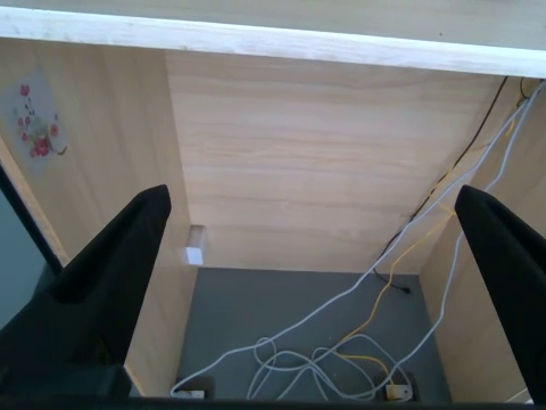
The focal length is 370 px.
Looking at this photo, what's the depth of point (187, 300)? That's 108.7 centimetres.
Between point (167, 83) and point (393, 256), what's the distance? Around 82.9 centimetres, point to point.
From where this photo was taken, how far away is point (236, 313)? Roughly 112.9 centimetres.
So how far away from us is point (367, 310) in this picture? Roughly 114.1 centimetres from the viewpoint.
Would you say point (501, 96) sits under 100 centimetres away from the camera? Yes.
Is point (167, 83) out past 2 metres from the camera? No.
